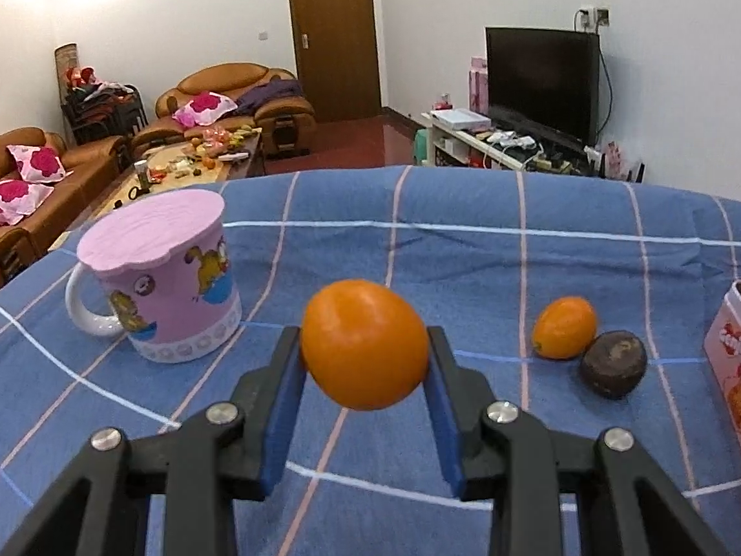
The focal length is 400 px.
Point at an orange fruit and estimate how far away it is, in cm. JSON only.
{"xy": [364, 340], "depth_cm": 9.5}
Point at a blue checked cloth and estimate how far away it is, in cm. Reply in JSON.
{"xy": [360, 544], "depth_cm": 12.3}
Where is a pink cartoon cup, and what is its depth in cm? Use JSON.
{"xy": [159, 261], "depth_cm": 18.4}
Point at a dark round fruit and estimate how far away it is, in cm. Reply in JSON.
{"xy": [612, 369], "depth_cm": 16.7}
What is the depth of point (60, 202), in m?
1.827
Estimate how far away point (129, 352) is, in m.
0.231
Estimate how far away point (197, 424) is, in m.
0.069
